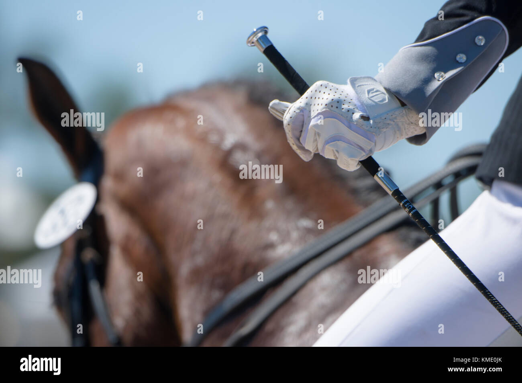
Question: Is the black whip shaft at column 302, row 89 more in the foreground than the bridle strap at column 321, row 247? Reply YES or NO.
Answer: YES

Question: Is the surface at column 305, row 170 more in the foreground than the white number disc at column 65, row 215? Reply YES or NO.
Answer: YES

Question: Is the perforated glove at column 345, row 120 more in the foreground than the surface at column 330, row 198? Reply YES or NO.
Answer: YES

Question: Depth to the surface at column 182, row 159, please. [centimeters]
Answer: Somewhere near 122.6 cm.

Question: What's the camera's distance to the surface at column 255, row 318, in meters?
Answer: It's about 1.055 m away.

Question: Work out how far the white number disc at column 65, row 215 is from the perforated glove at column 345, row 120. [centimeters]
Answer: Around 68.5 cm.

